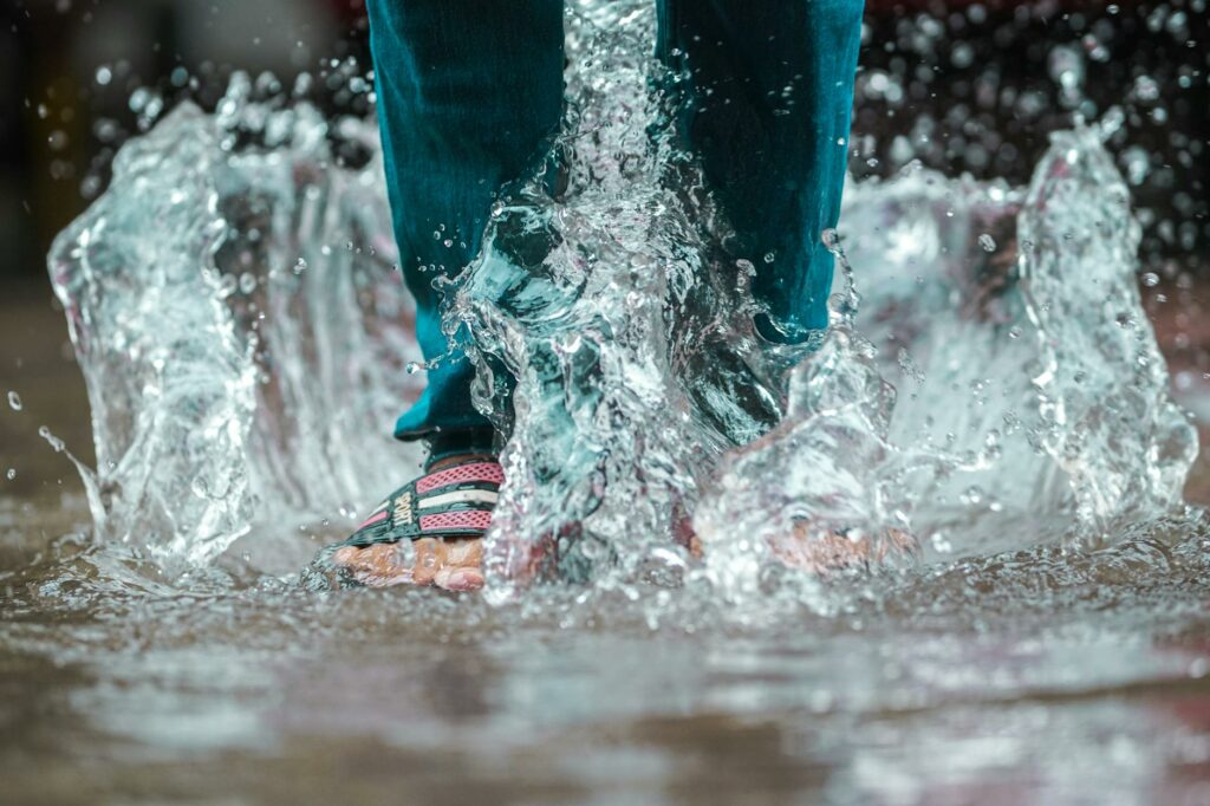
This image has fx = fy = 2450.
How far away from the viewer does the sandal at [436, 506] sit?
145.4 centimetres

